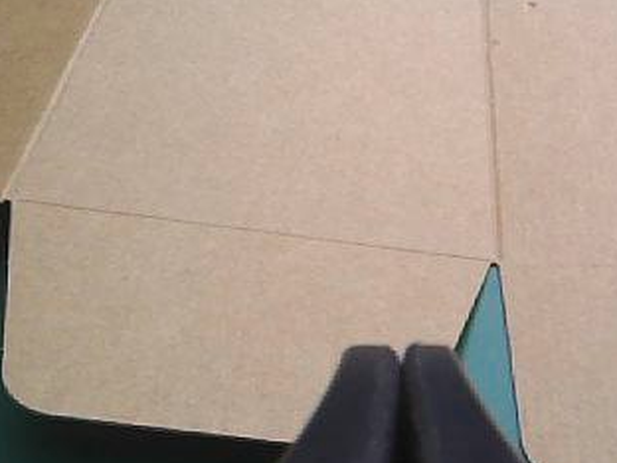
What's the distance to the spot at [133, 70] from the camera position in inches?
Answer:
17.3
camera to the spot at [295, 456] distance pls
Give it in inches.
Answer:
3.7
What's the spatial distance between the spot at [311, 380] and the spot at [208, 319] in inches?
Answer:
1.7
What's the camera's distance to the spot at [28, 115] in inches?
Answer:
16.2
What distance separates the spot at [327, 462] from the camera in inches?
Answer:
3.6
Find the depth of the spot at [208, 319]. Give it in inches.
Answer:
13.2
